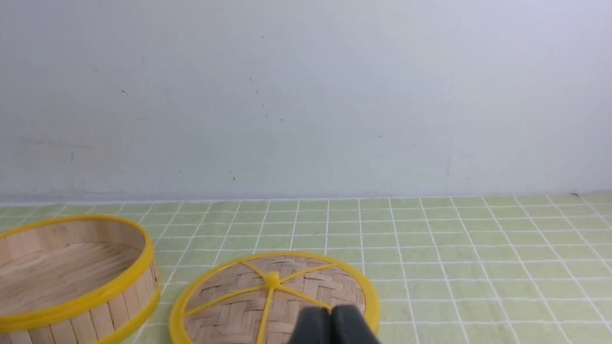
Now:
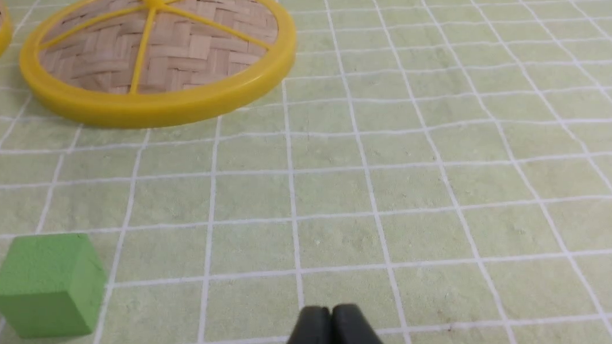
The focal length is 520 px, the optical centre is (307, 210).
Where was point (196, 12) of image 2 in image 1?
[303, 291]
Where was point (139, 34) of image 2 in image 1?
[261, 311]
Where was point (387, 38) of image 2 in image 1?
[455, 311]
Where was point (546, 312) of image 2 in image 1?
out of view
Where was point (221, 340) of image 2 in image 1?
out of view
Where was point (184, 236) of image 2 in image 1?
out of view
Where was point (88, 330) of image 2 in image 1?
out of view
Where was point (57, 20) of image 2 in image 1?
[197, 289]
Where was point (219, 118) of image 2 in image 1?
out of view
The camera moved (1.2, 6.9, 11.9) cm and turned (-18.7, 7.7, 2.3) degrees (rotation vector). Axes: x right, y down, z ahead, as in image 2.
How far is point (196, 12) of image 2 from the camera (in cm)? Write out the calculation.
In image 1: (303, 291)
Lens distortion: small
With the camera's turn undone = (303, 291) rotated by (18.7, -7.7, -2.3) degrees = (232, 121)
Disparity in y = 121 - 12 = 109 px
Pixels from centre = 121 - 210 = -89 px
Depth = (focal length * move down - pixels from centre * move ahead) / disparity = (520 * 6.9 - (-89) * 11.9) / 109 = (3588 - (-1059.1)) / 109 = 4647.1 / 109 = 42.6 cm
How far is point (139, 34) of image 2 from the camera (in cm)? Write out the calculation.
In image 1: (261, 311)
Lens distortion: small
With the camera's turn undone = (261, 311) rotated by (18.7, -7.7, -2.3) degrees = (190, 143)
Disparity in y = 143 - 34 = 109 px
Pixels from centre = 143 - 210 = -67 px
Depth = (focal length * move down - pixels from centre * move ahead) / disparity = (520 * 6.9 - (-67) * 11.9) / 109 = (3588 - (-797.3)) / 109 = 4385.3 / 109 = 40.2 cm
